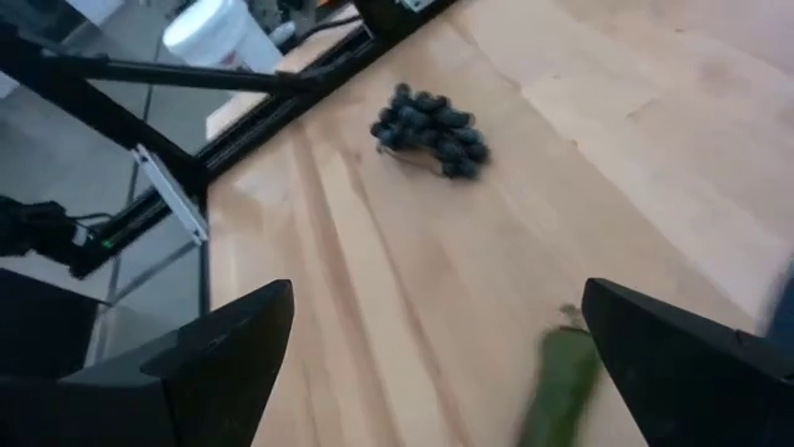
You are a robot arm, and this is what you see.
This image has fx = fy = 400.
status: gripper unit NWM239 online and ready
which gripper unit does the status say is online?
NWM239
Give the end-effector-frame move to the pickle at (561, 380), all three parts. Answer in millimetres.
86 mm right, then 113 mm down, then 94 mm forward
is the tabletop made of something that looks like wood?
yes, it looks like light-colored wood.
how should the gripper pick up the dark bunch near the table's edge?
gently, with a light squeeze
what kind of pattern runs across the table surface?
wood grain streaks
